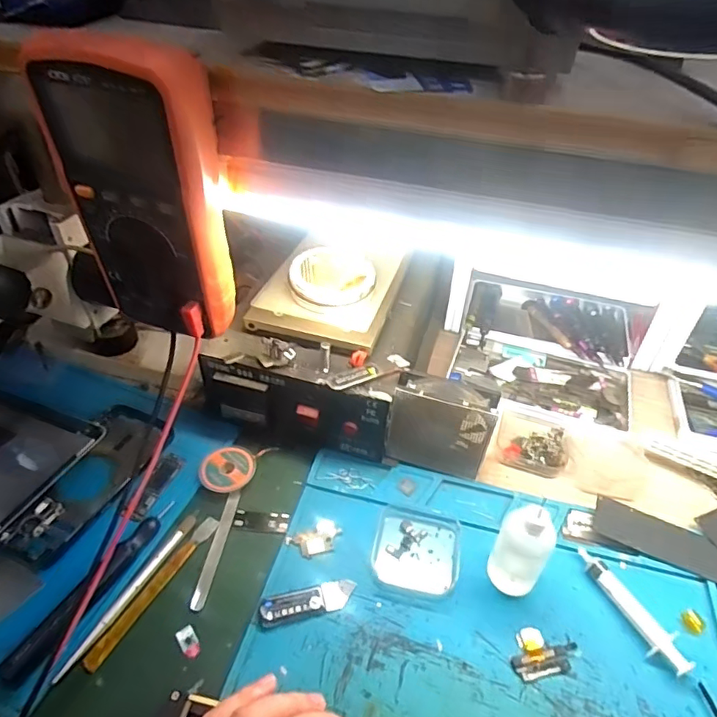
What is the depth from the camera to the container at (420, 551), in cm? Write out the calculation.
Opposite edges: (373, 544), (458, 565)
Real size across the view ≈ 6.6 cm
Apparent size = √((458 - 373)² + (565 - 544)²) = 88 px
Focal length ≈ 520 px
Depth = focal length × real size / apparent size = 520 × 6.6 / 88 = 39.0 cm
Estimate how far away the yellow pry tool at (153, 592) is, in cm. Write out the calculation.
Opposite edges: (214, 518), (84, 670)
Real size across the view ≈ 14.1 cm
Apparent size = √((214 - 84)² + (670 - 518)²) = 200 px
Depth = focal length × real size / apparent size = 520 × 14.1 / 200 = 36.7 cm
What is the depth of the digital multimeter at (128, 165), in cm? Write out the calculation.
Opposite edges: (112, 35), (206, 338)
Real size across the view ≈ 18.7 cm
Apparent size = √((206 - 112)² + (338 - 35)²) = 317 px
Depth = focal length × real size / apparent size = 520 × 18.7 / 317 = 30.7 cm
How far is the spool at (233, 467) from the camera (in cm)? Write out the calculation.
Opposite edges: (199, 481), (278, 449)
Real size across the view ≈ 7.2 cm
Apparent size = √((278 - 199)² + (481 - 449)²) = 85 px
Depth = focal length × real size / apparent size = 520 × 7.2 / 85 = 44.0 cm
